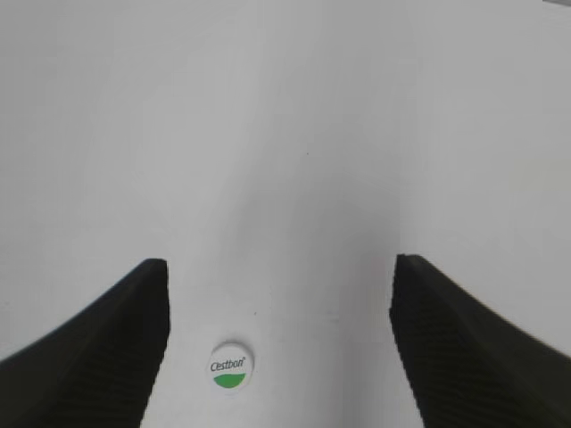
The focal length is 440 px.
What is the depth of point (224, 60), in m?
0.350
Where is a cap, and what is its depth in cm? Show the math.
Pixel: (230, 364)
Opposite edges: (209, 357), (252, 373)
Size in pixels = √((252 - 209)² + (373 - 357)²) = 46 px
True size ≈ 3.1 cm
Depth = focal length · true size / size in pixels = 440 · 3.1 / 46 = 29.7 cm
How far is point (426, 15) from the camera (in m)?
0.371
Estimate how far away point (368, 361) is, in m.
0.307
